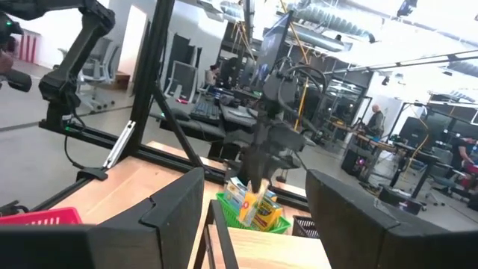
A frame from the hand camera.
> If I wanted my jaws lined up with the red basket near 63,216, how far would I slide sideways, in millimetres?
272 millimetres to the left
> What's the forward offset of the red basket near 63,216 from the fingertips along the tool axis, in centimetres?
19.8 centimetres
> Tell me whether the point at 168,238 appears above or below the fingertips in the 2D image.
below
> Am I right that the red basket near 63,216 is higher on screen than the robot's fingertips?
no
